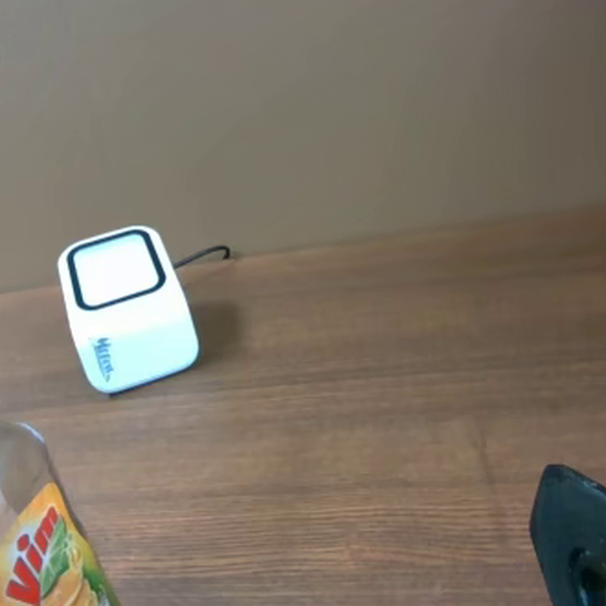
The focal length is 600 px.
Would `dist(the white barcode scanner) > dist(the bottle located at (24, 559))` evaluate to true, with dist measured from the camera?
1. no 2. yes
Answer:
2
To slide the white barcode scanner toward the centre of the photo, which side of it should you push on, right or left?
1. right 2. left
Answer:
2
A stop to keep the white barcode scanner from being shoved away by the gripper should go on which side of the white barcode scanner, right or left, in the camera's view?
1. left 2. right
Answer:
1
